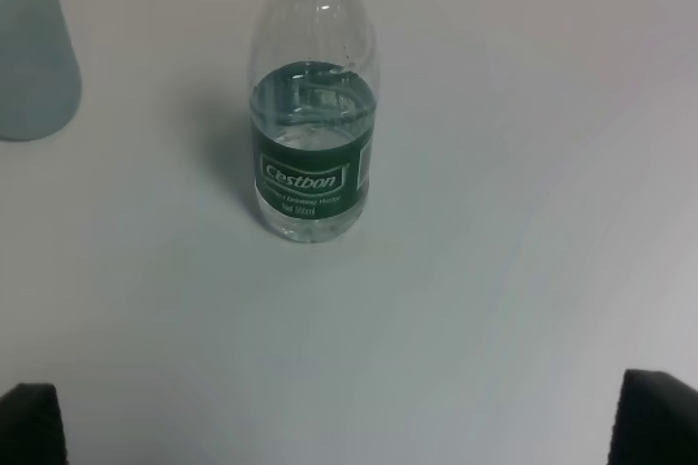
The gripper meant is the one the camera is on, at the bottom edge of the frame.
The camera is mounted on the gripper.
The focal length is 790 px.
TCP lateral offset to the cup ... left 14.5 cm
range to the bottle from gripper tips ... 23.6 cm
fingers to the cup forward along the gripper's axis ... 32.3 cm
